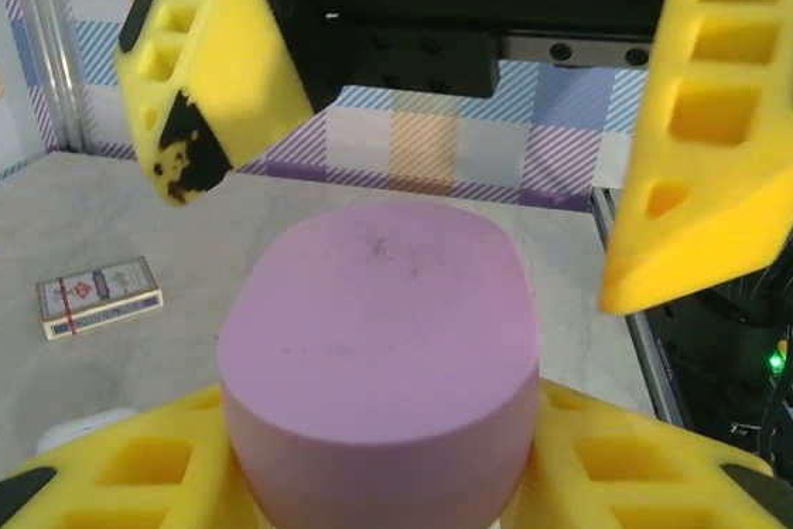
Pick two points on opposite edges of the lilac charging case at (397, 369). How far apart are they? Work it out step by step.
True span ≈ 3.3 cm
Edges: (219, 369), (537, 369)
Span in the image = 537 - 219 = 318 px
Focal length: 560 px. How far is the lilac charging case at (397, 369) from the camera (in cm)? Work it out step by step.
Distance from the camera = focal length · true span / span in the image = 560 · 3.3 / 318 = 5.8 cm
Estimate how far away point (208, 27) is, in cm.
12.5
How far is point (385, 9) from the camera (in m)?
0.158
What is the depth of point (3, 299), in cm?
47.0
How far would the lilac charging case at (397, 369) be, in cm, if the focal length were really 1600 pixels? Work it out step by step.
Distance from the camera = focal length · true span / span in the image = 1600 · 3.3 / 318 = 16.6 cm
